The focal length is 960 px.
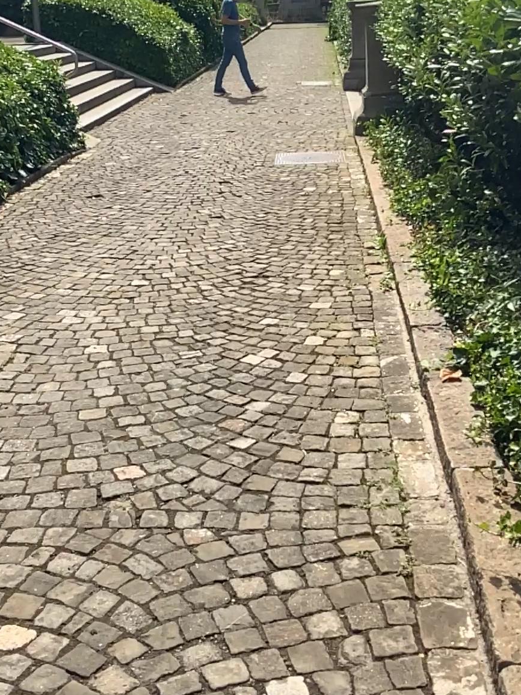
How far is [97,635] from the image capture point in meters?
2.35

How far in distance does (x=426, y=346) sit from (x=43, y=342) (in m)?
1.65

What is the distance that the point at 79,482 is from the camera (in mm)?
3057

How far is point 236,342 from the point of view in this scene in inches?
164

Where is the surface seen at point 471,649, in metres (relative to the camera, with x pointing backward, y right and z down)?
(-2.22, 0.48, 0.68)

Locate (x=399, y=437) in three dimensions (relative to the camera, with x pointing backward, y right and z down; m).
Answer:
(-3.25, 0.47, 0.30)

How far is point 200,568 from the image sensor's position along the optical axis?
8.54ft

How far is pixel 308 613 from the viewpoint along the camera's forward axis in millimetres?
2404

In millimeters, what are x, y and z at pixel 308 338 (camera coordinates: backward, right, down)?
(-4176, 210, -41)

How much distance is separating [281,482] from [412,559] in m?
0.58

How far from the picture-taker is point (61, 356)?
4.06m

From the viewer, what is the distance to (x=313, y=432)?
334cm

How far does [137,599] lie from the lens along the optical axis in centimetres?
248

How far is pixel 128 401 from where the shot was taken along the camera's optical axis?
11.9 feet
